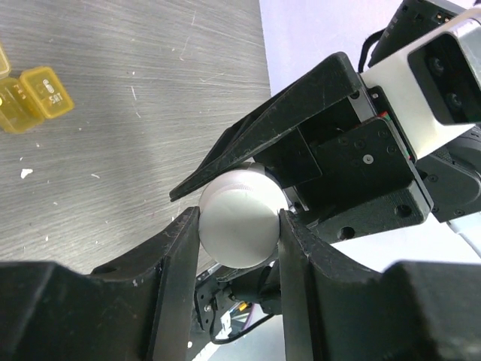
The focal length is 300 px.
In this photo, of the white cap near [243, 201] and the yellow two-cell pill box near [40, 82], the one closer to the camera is the white cap.
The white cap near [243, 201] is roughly 4 centimetres across.
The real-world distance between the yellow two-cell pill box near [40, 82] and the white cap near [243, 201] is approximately 23 centimetres.
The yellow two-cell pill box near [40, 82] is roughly 3 centimetres across.
